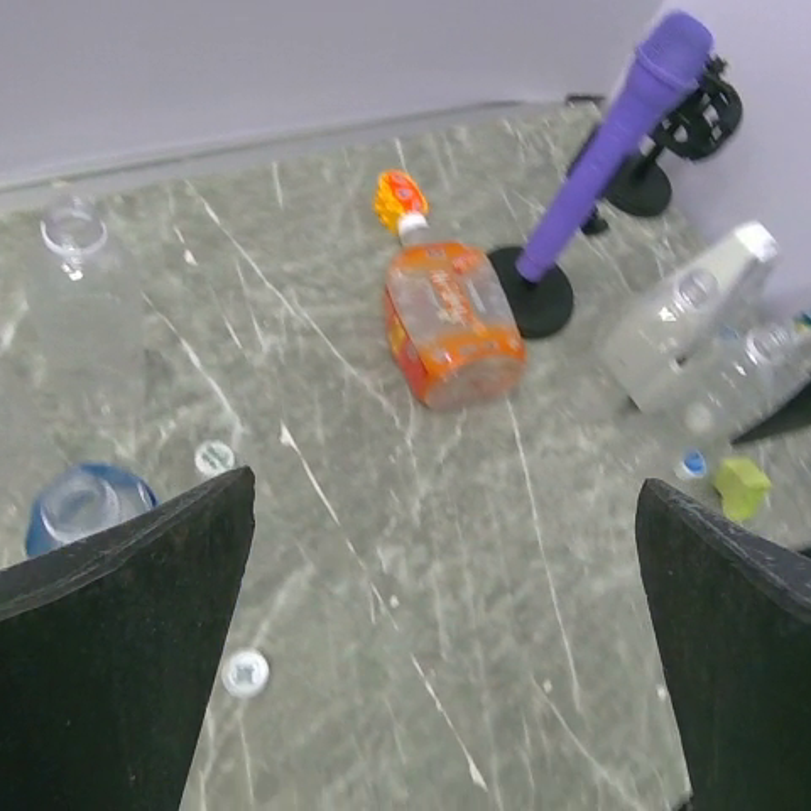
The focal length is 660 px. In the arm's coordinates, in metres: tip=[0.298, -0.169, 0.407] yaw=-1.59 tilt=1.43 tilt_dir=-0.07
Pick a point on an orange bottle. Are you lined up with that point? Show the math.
Orange bottle: pixel (451, 333)
Going straight down, the gripper lands at: (285, 697)
Error right in the image ≈ 0.090 m
Error up in the image ≈ 0.285 m
Image right, in the arm's axes = (cos(yaw), sin(yaw)) = (cos(-1.59), sin(-1.59)) = (-0.019, -1.000)
Image up, in the arm's axes = (-sin(yaw), cos(yaw)) = (1.000, -0.019)
Move = error right * image right + error up * image up = 0.090 * (-0.019, -1.000) + 0.285 * (1.000, -0.019) = (0.283, -0.095) m
New position = tip + move = (0.298, -0.169) + (0.283, -0.095) = (0.581, -0.264) m
Length of the move = sqrt(0.283^2 + (-0.095)^2) = 0.299 m
Lined up (within 0.02 m)? 0.299 >= 0.02, so no
